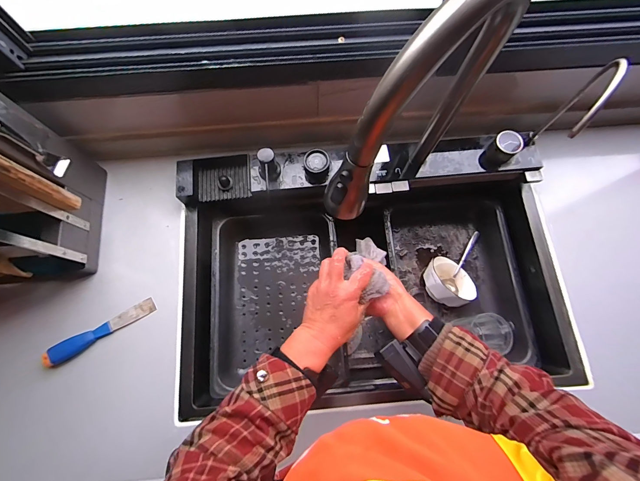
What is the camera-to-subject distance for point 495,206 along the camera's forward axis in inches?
26.05

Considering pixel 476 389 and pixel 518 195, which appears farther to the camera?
pixel 518 195

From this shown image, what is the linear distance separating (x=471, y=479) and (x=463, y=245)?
1.929 feet

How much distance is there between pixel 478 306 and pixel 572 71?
1.554 ft

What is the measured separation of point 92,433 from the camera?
1021 mm

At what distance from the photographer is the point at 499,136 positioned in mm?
565

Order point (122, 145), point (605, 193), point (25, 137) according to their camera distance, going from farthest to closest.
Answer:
point (605, 193)
point (122, 145)
point (25, 137)

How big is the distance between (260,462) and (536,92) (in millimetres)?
781

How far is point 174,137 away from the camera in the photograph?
62.7 cm

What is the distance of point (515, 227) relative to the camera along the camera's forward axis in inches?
24.92

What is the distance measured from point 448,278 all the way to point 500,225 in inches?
6.16

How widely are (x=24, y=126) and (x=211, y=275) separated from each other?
352 millimetres

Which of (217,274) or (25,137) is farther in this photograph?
(217,274)

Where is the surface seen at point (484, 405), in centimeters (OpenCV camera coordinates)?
(18.6, 18.7, 35.3)

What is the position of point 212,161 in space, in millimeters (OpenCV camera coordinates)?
(-209, -153, 596)

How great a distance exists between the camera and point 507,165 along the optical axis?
23.21 inches

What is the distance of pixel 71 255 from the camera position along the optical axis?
1.635 ft

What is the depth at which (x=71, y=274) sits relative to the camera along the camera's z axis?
0.560m

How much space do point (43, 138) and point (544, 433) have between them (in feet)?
2.336

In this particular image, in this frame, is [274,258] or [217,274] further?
[274,258]

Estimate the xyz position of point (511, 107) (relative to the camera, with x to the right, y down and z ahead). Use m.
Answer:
(0.374, -0.260, 0.608)

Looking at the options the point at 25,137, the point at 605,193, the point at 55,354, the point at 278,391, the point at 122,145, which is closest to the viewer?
the point at 278,391

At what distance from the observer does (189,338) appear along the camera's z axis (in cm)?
54.3
